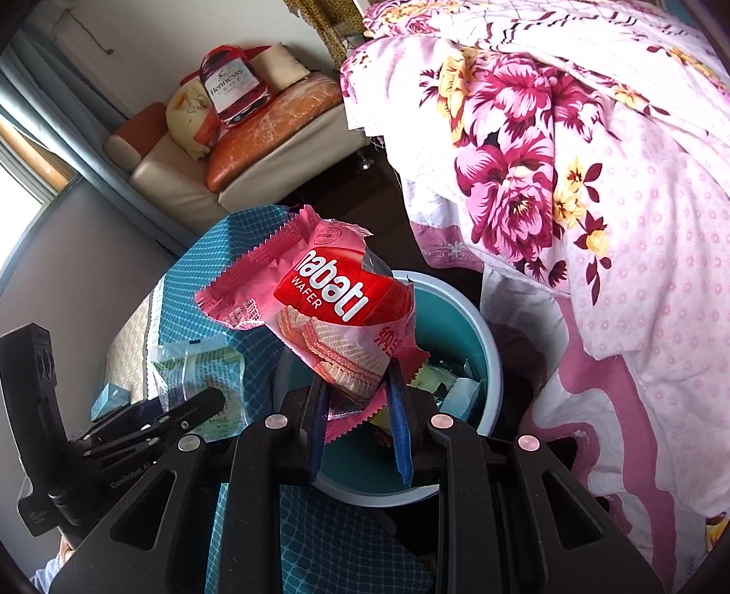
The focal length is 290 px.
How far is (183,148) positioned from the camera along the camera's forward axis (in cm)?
103.8

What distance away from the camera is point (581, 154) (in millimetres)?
136

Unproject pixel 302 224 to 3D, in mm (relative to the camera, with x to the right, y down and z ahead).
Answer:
(-28, -32, 123)

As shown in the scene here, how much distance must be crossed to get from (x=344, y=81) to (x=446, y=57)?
40.2 cm

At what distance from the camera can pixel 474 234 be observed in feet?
0.856

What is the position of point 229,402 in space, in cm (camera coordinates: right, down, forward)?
(-9.9, 7.8, 18.5)

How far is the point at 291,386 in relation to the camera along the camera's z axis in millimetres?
314

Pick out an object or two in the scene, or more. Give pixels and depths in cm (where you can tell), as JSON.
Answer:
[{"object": "teal bin", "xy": [492, 350], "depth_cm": 22.5}, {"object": "clear wrapper", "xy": [200, 373]}]

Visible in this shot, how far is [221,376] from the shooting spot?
0.185 meters

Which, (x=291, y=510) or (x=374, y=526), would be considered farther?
(x=374, y=526)

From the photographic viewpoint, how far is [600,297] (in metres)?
0.136

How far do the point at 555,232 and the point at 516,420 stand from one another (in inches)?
14.34

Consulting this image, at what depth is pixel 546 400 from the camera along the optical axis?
25.0 centimetres

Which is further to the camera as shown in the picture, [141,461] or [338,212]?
[338,212]

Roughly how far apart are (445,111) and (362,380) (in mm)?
281

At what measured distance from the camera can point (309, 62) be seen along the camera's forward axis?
1.204 metres

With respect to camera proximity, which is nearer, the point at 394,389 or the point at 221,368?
the point at 394,389

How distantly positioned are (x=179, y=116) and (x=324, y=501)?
155.4cm
